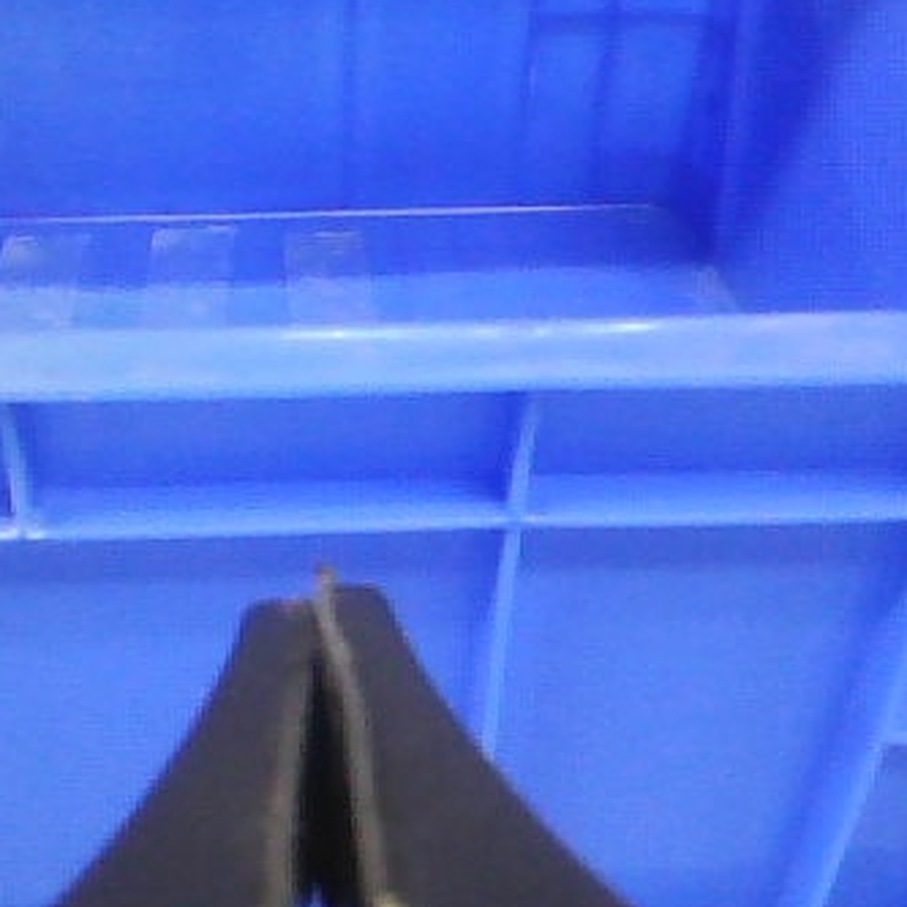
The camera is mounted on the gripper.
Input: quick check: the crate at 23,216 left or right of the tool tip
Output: left
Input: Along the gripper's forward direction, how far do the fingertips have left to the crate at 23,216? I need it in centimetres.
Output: ~37 cm
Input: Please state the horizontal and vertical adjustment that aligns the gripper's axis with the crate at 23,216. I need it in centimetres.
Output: 10 cm left / 6 cm down
